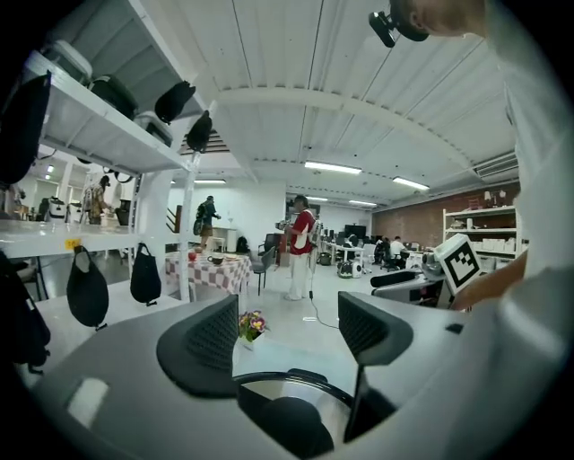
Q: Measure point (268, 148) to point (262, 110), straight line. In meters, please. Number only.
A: 1.11
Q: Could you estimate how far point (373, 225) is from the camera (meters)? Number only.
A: 5.07
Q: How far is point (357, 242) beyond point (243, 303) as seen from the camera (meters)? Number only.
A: 2.68
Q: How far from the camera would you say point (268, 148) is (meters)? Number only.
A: 2.82
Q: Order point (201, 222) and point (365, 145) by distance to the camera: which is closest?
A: point (365, 145)
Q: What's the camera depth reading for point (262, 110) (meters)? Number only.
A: 1.71
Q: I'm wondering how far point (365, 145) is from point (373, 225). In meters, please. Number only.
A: 3.79
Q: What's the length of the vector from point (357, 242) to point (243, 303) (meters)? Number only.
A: 3.90
